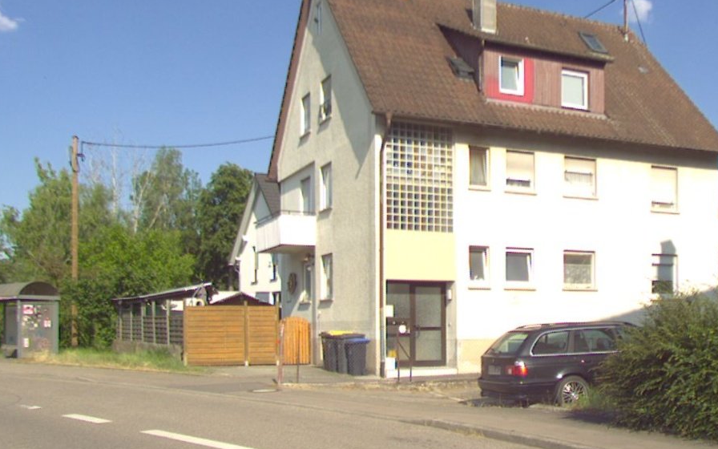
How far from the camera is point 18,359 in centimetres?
2746

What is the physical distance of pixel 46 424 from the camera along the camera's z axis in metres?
11.3

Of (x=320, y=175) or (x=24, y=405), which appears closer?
(x=24, y=405)

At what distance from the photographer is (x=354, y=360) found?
1765 cm

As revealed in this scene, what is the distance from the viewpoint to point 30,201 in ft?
246

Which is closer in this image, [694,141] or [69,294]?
[694,141]

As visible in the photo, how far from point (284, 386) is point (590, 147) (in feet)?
41.0

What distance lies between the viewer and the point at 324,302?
2449 centimetres

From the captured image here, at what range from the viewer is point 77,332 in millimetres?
35638

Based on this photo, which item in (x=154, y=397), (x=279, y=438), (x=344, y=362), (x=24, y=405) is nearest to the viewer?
(x=279, y=438)

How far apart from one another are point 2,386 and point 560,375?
12614 mm

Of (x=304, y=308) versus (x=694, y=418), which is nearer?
(x=694, y=418)

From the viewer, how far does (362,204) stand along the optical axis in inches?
859

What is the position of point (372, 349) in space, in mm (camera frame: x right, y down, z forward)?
(356, 3183, 20868)

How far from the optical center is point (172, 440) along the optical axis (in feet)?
31.4

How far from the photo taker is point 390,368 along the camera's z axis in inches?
811

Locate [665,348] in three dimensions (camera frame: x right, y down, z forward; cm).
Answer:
(363, 141, 916)

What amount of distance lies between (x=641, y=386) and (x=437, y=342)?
510 inches

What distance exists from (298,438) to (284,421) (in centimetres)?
172

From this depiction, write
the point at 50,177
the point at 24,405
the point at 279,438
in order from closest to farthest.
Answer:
the point at 279,438
the point at 24,405
the point at 50,177

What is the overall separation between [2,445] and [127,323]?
895 inches

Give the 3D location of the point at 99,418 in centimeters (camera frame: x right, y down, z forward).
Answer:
(-383, 280, 1190)

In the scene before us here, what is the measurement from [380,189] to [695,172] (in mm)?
11018
